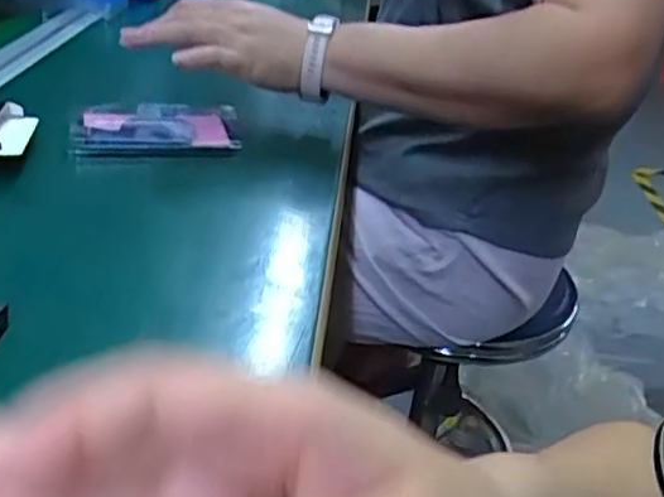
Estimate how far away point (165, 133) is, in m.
0.537
